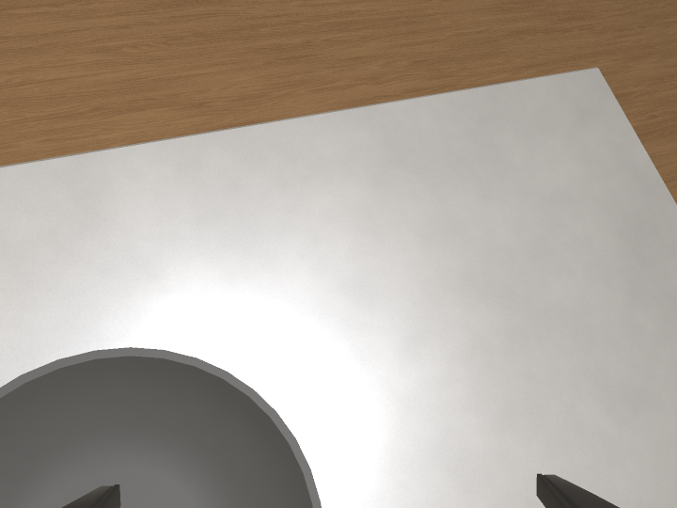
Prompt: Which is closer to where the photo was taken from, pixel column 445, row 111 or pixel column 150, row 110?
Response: pixel column 445, row 111

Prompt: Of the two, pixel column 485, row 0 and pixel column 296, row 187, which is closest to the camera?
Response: pixel column 296, row 187

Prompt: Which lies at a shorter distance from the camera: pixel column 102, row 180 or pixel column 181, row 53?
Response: pixel column 102, row 180

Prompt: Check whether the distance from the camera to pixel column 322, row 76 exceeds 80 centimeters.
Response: yes

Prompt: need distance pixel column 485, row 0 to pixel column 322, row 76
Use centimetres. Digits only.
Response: 64

